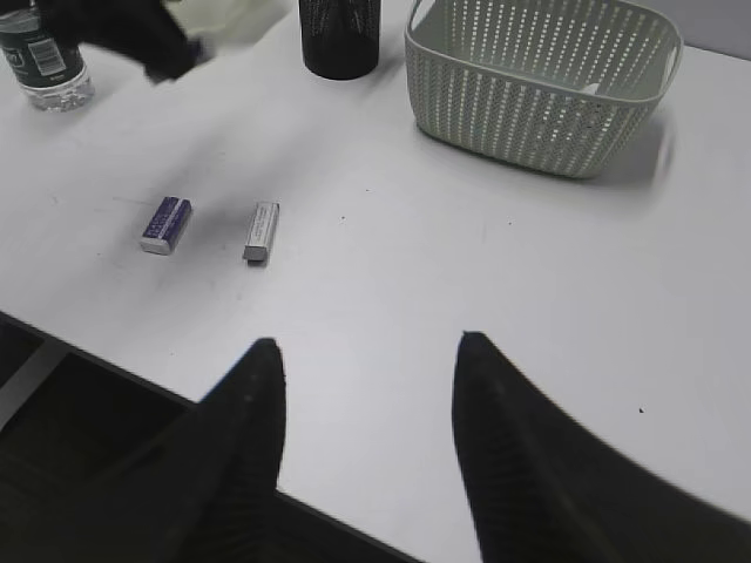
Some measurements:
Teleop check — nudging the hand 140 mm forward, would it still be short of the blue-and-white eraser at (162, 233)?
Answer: yes
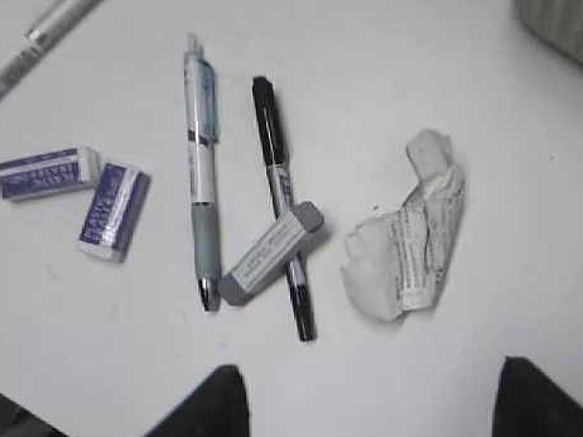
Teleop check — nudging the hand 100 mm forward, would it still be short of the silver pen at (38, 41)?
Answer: yes
